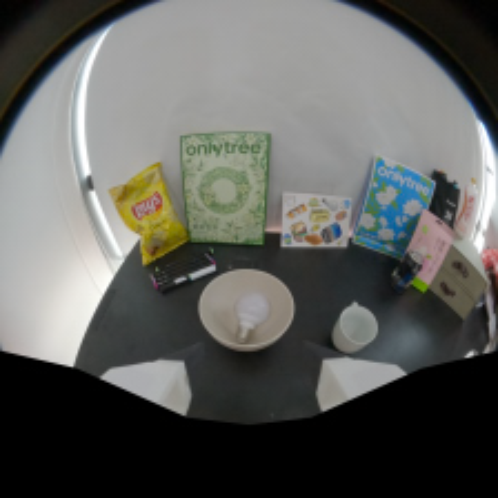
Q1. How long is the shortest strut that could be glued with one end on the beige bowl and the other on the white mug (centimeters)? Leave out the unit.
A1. 7.0

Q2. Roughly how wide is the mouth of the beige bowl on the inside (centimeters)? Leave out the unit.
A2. 14.0

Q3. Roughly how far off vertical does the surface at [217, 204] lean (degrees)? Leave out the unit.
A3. 6

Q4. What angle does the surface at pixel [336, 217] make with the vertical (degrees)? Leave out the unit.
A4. 21

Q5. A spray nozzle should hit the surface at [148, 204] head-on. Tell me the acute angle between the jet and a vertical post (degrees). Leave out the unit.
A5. 60

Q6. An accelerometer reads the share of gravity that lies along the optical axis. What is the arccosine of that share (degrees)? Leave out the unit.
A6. 51

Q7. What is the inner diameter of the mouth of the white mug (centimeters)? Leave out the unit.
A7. 7.0

